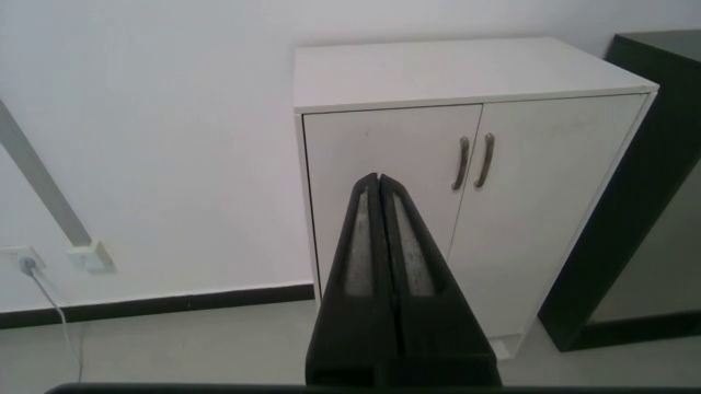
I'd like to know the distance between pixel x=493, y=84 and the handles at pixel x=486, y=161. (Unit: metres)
approx. 0.099 m
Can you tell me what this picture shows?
A black two-fingered gripper points toward a white two-door cabinet standing against a white wall, with a dark-framed piece of furniture on the right and a plugged-in cable on the left.
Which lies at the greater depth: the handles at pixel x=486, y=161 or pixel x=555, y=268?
pixel x=555, y=268
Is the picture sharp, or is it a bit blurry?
Slightly soft, but clear enough
